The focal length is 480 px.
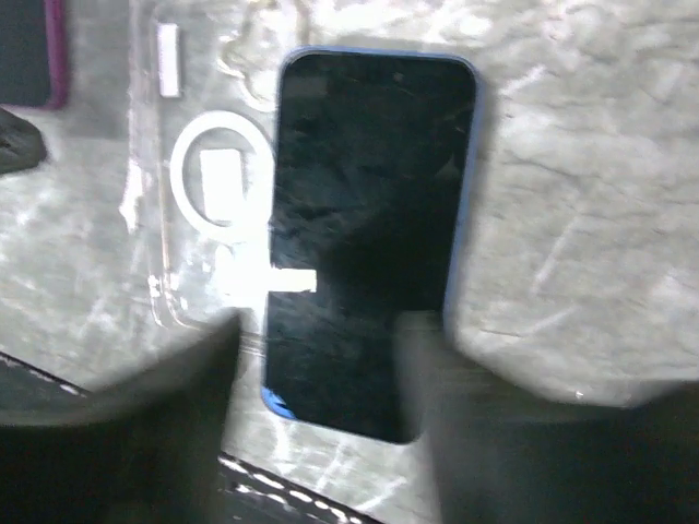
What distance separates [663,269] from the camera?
151 mm

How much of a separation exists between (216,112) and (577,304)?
0.162 metres

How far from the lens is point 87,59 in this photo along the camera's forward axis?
22.7cm

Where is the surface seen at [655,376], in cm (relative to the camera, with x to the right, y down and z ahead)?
(10.3, 3.8, 15.8)

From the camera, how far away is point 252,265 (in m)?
0.212

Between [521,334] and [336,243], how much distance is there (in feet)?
0.253

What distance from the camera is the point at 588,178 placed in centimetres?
15.4

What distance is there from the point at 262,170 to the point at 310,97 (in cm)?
3.9

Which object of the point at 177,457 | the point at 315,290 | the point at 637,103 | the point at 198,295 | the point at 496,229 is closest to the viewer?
the point at 177,457

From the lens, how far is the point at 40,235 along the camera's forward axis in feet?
0.873

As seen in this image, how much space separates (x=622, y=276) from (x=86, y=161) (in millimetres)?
247

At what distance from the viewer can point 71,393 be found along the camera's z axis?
0.283 m

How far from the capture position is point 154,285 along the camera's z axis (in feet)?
0.783

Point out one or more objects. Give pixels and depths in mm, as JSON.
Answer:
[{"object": "glossy blue-rimmed phone", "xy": [367, 197], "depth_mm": 180}]

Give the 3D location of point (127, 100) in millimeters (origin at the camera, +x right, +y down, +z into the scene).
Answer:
(-105, -76, 222)

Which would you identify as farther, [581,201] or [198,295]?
[198,295]

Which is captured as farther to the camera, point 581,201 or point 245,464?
point 245,464

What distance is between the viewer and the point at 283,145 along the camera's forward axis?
0.188 m
